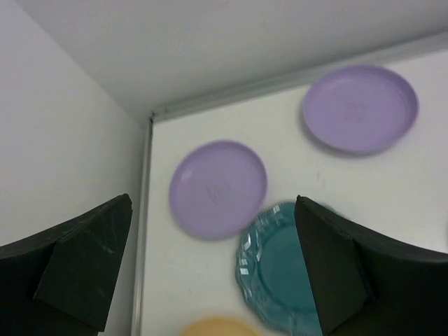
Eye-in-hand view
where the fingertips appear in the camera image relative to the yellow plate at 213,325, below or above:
above
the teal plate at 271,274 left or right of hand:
right
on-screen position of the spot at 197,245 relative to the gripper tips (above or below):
below
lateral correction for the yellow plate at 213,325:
left
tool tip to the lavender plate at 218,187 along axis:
24 centimeters
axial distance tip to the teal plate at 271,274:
7 centimeters
